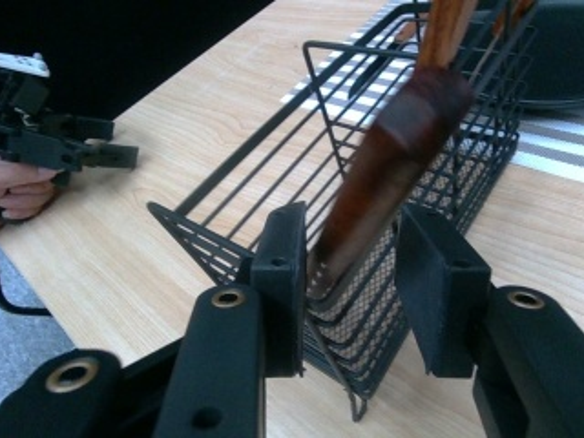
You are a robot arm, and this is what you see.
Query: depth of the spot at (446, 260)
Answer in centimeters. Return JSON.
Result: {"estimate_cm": 7.5}
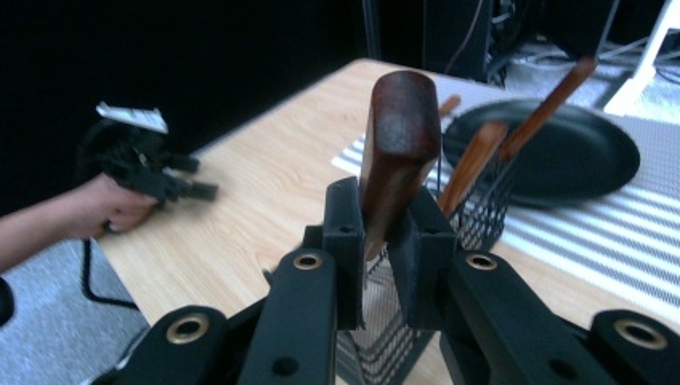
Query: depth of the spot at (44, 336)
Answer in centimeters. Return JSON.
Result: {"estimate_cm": 113.2}
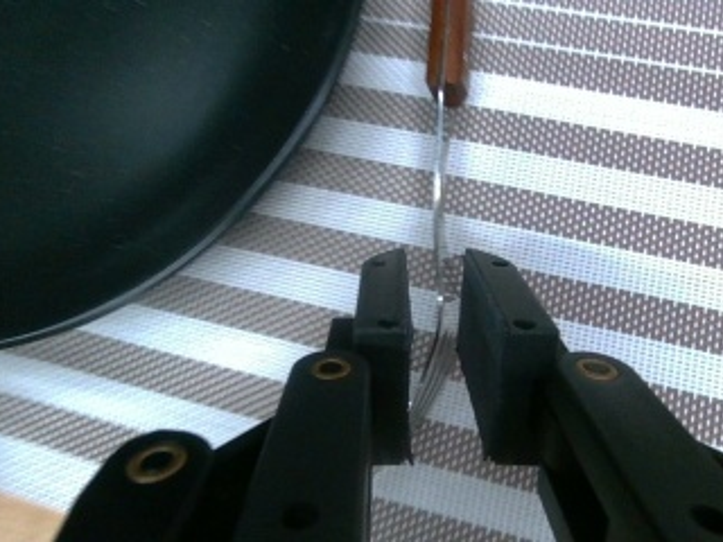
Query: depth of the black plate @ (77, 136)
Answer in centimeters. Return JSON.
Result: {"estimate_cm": 15.1}
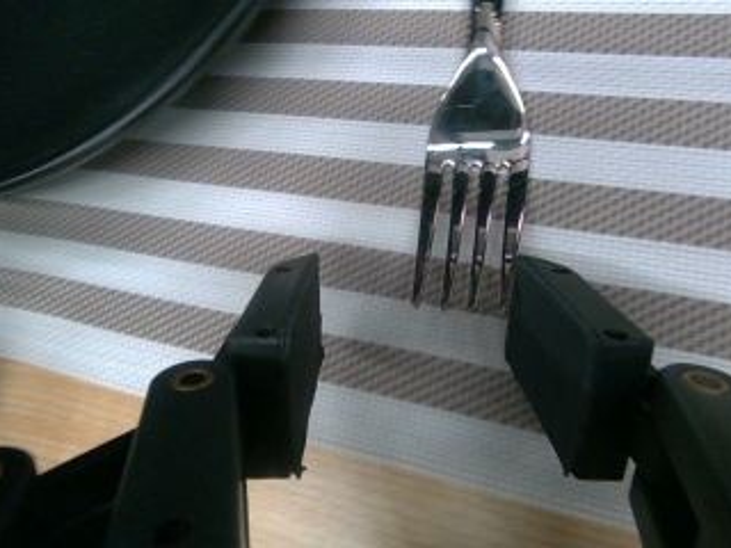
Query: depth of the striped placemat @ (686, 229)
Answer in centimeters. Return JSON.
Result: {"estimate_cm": 10.6}
